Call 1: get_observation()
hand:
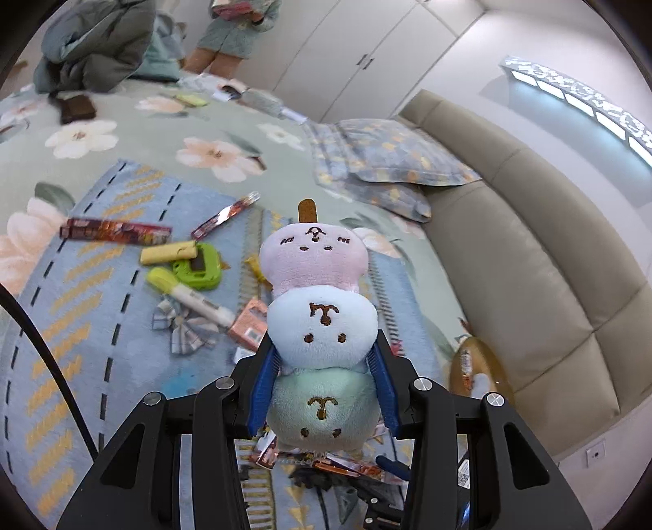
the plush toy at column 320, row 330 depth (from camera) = 9.8 cm.
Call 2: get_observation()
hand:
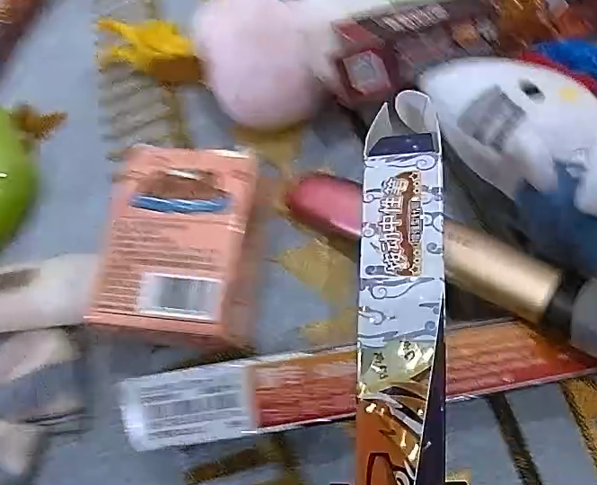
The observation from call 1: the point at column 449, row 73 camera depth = 135.6 cm.
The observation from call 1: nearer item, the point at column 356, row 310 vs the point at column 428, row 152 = The point at column 356, row 310.
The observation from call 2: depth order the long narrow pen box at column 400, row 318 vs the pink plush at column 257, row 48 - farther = The pink plush.
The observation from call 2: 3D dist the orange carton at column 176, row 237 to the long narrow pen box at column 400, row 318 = 7.2 cm.
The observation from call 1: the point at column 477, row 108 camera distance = 109.6 cm.
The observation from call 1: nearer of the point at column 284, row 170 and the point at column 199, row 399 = The point at column 199, row 399.
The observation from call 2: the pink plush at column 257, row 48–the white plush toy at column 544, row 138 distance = 9.1 cm.
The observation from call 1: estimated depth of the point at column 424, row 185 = 93.8 cm.
